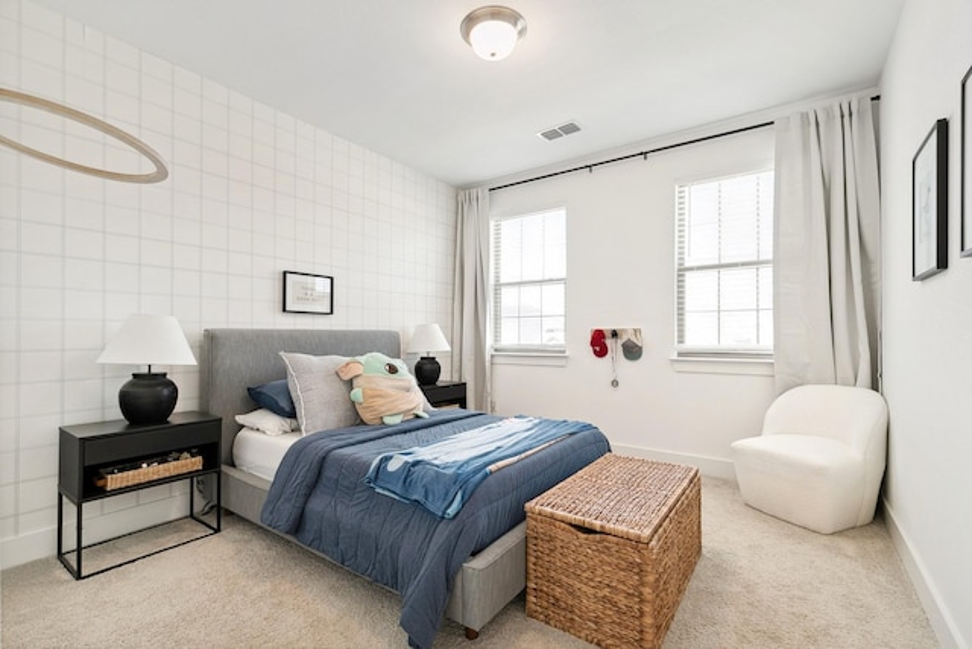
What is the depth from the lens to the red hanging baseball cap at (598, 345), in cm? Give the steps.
Edges: (597, 328), (600, 358)
Real span parallel to the image plane: about 26.4 cm
Span in pixels = sqrt((600 - 597)^2 + (358 - 328)^2) = 30 px
Focal length: about 470 px
Distance from the camera = focal length * real span / span in pixels = 470 * 26.4 / 30 = 413.6 cm
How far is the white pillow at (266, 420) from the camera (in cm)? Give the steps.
Edges: (238, 414), (293, 432)
Real span parallel to the image plane: about 34.6 cm
Span in pixels = sqrt((293 - 238)^2 + (432 - 414)^2) = 58 px
Distance from the camera = focal length * real span / span in pixels = 470 * 34.6 / 58 = 280.4 cm
